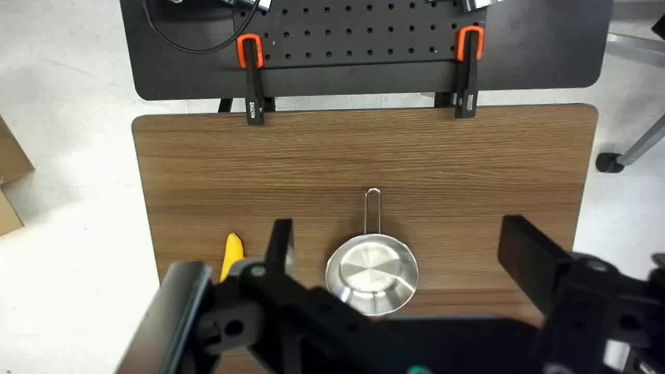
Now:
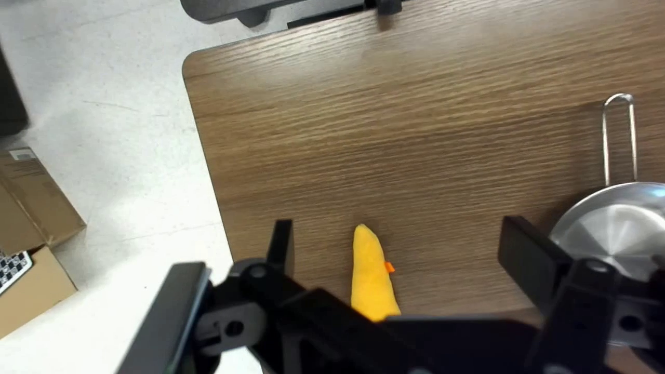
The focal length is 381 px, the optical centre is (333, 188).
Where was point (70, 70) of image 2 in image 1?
[31, 28]
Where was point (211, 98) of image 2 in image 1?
[148, 145]
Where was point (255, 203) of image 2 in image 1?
[171, 210]
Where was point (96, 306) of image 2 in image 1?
[38, 240]
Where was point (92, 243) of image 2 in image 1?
[39, 185]
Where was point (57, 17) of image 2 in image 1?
out of view
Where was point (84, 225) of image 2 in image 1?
[32, 169]
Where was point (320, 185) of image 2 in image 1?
[212, 206]
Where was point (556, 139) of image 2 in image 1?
[349, 202]
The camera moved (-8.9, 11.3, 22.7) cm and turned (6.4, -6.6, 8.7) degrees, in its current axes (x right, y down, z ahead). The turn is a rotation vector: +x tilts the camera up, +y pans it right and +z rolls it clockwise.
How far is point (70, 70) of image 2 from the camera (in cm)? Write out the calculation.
Same point in image 1: (31, 28)
Lens distortion: small
Without the rotation = (31, 28) rotated by (-6.4, 6.6, -8.7) degrees = (90, 125)
Shift in y = 125 - 70 = 55 px
Pixels from centre = 125 - 188 = -63 px
Depth = (focal length * move down - pixels from centre * move ahead) / shift = (381 * 11.3 - (-63) * 22.7) / 55 = (4305.3 - (-1430.1)) / 55 = 5735.4 / 55 = 104.3 cm
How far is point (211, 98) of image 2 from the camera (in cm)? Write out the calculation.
Same point in image 1: (148, 145)
Lens distortion: small
Without the rotation = (148, 145) rotated by (-6.4, 6.6, -8.7) degrees = (199, 212)
Shift in y = 212 - 98 = 114 px
Pixels from centre = 212 - 188 = 24 px
Depth = (focal length * move down - pixels from centre * move ahead) / shift = (381 * 11.3 - 24 * 22.7) / 114 = (4305.3 - 544.8) / 114 = 3760.5 / 114 = 33.0 cm
